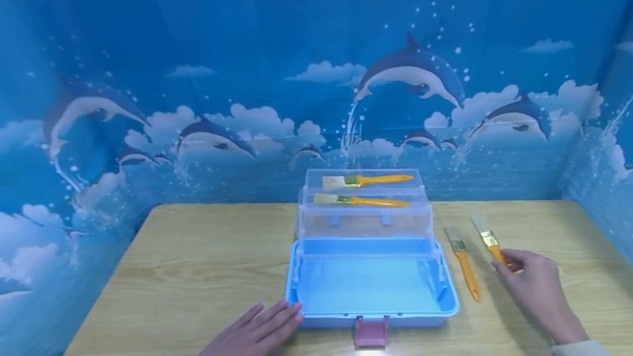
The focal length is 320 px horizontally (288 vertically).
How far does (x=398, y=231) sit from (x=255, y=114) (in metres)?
0.392

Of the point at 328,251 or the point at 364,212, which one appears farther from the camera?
the point at 364,212

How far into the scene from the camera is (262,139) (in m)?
0.643

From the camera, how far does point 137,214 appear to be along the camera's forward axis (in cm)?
74.4

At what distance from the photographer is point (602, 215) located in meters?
0.641

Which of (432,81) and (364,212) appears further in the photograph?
(364,212)

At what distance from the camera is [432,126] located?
601 millimetres

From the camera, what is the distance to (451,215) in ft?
2.345

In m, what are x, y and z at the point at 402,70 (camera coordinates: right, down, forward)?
(0.146, -0.202, 0.532)

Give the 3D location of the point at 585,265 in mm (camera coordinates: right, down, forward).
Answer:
(519, 187, 591)

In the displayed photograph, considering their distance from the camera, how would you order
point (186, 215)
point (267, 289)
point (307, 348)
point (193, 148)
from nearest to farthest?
point (307, 348) < point (267, 289) < point (193, 148) < point (186, 215)

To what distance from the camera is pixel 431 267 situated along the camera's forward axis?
0.612 m

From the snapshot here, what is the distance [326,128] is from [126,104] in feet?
1.213

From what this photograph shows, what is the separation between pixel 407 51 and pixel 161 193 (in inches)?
24.87

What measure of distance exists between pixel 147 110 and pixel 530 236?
812 millimetres

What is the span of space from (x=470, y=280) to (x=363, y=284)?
0.649 ft

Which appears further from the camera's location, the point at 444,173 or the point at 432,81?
the point at 444,173

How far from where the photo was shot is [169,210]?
2.515ft

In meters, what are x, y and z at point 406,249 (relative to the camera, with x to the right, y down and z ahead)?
(0.183, 0.162, 0.644)

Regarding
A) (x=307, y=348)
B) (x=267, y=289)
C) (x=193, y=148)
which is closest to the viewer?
(x=307, y=348)

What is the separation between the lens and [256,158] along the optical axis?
0.674 metres

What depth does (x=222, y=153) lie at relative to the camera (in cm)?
66.7

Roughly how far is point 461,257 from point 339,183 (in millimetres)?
290
